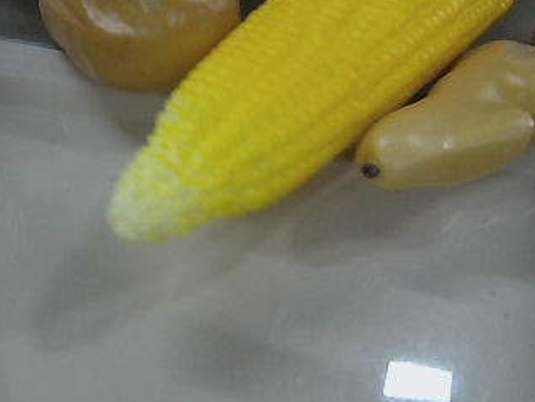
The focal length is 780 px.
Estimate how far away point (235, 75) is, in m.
0.20
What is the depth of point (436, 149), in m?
0.21
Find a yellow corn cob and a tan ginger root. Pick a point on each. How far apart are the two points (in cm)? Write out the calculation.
Yellow corn cob: at (372, 22), depth ~ 22.0 cm
Tan ginger root: at (510, 95), depth ~ 22.6 cm
Offset in the image plane ~ 4.5 cm
Depth offset = 22.6 - 22.0 = 0.6 cm
Distance = sqrt(offset in the image plane**2 + depth offset**2) = sqrt(4.5**2 + 0.6**2) = 4.5 cm
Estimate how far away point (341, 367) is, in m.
0.21
